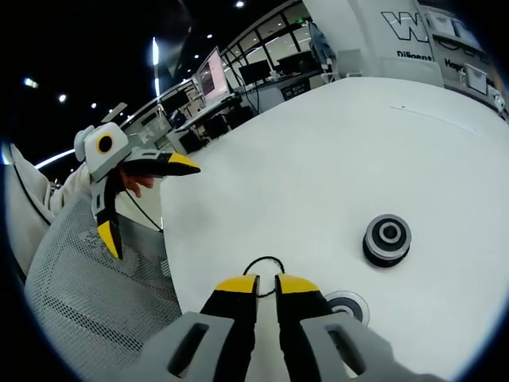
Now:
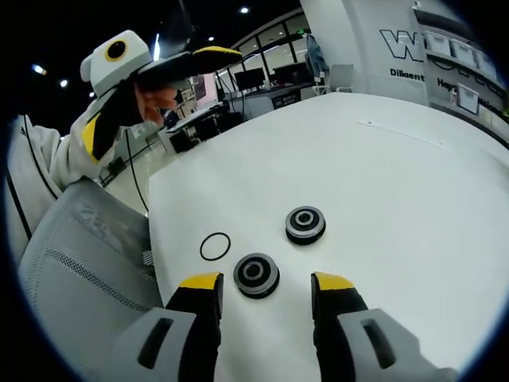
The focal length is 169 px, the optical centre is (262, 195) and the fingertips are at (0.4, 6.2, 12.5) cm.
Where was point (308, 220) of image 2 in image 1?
[395, 237]
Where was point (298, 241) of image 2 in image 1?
[381, 263]
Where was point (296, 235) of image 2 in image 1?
[382, 258]
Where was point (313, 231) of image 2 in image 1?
[403, 250]
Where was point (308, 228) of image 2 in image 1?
[395, 247]
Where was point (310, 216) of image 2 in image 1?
[397, 230]
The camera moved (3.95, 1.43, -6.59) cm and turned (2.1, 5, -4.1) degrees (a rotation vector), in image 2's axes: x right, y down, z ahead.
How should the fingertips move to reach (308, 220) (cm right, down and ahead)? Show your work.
Same point in image 1: (395, 237)
Lens distortion: too large to triangulate
Depth by eye ≈ 17.2 cm
Right of the camera ≈ 4.8 cm
Down from the camera ≈ 2.7 cm
From the fingertips = (right, down, depth) - fingertips = (4.8, 2.7, 17.2) - (0.4, 6.2, 12.5) = (4.4, -3.5, 4.7) cm
Between the fingers? no
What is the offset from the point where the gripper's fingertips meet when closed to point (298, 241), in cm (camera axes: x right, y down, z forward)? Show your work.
Same point in image 1: (381, 263)
Lens distortion: too large to triangulate
Depth by eye ≈ 16.6 cm
Right of the camera ≈ 3.7 cm
Down from the camera ≈ 4.7 cm
From the fingertips = (right, down, depth) - fingertips = (3.7, 4.7, 16.6) - (0.4, 6.2, 12.5) = (3.3, -1.5, 4.1) cm
Between the fingers? no
